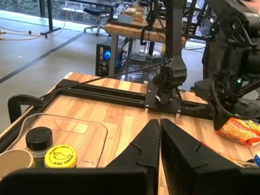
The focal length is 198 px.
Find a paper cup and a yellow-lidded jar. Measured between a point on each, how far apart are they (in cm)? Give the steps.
Paper cup: at (9, 167), depth ~ 29.1 cm
Yellow-lidded jar: at (60, 157), depth ~ 31.0 cm
Gap in the image plane ~ 6.9 cm
Depth gap = 31.0 - 29.1 = 1.9 cm
Straight-line distance = sqrt(gap in the image plane**2 + depth gap**2) = sqrt(6.9**2 + 1.9**2) = 7.2 cm
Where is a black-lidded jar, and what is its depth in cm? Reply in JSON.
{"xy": [39, 140], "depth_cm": 34.4}
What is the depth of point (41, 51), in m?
3.298
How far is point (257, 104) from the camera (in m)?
0.414
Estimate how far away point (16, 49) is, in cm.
324.5
